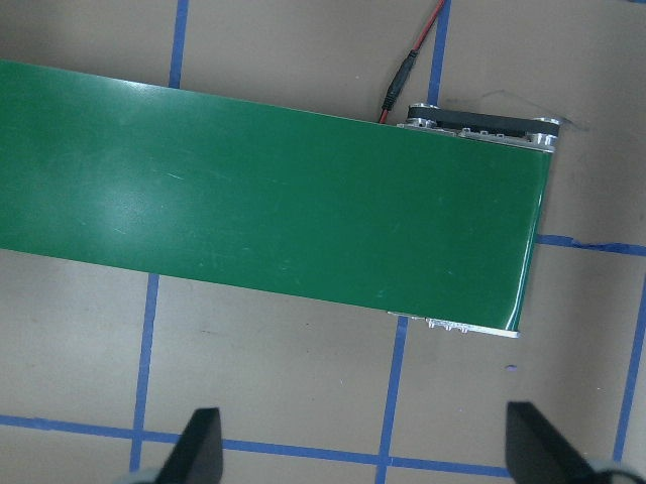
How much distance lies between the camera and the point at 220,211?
1.261ft

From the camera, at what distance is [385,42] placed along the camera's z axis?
439mm

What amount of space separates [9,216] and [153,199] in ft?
0.39

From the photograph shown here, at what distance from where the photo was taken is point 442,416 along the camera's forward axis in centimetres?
46.6

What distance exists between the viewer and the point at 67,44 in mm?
432

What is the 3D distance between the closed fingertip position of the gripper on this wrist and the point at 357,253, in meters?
0.23

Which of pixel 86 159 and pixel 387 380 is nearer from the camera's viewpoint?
pixel 86 159

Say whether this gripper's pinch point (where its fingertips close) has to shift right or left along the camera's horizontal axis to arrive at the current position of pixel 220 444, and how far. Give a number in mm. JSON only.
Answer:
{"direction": "left", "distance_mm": 45}

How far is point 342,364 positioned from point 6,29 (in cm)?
44.8

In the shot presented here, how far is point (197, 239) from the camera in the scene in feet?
1.27

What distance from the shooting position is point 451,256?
390mm

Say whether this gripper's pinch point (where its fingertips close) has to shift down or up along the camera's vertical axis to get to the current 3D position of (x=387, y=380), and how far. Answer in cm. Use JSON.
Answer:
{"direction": "down", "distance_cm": 8.1}

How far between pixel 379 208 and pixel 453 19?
0.20 meters

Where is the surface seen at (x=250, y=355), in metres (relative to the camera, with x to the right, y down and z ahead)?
(-0.077, 0.114, 0.457)

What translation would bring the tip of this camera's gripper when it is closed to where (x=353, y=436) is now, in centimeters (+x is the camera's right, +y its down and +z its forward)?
(1.4, 13.7, 30.6)

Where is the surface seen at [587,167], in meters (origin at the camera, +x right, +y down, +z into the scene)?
(0.252, -0.069, 0.452)

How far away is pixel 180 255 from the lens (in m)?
0.39

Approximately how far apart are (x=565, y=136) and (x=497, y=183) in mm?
123

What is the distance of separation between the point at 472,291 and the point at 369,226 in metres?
0.10

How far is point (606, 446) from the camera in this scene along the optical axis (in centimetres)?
47.3

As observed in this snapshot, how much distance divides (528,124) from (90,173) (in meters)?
0.36

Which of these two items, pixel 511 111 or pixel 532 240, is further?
pixel 511 111

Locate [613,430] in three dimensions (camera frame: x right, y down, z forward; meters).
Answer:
(0.289, 0.195, 0.472)

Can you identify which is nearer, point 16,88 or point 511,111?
point 16,88

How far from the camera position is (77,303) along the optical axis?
1.474 feet
